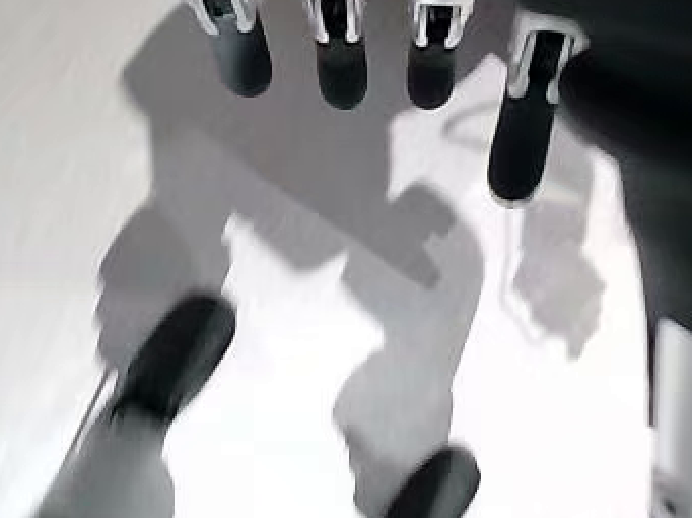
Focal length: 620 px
The camera sees the point at [587, 297] at a depth of 0.791m.
The camera's distance to the point at [354, 179] comes out to 0.724m.
The straight-line distance between the point at [348, 401] and the point at [587, 297] is 0.342m.
From where the picture was taken, the point at [348, 401] is about 0.704m away.
From the viewpoint of this photo, the point at [98, 88] is 0.662m away.
The point at [173, 104] lies at roughly 0.679m from the camera.
The real-world distance between the point at [173, 104] and the point at [98, 88] is approximately 0.074m.
The real-world distance between the point at [321, 254] and the point at [354, 179] is approximately 0.097m.
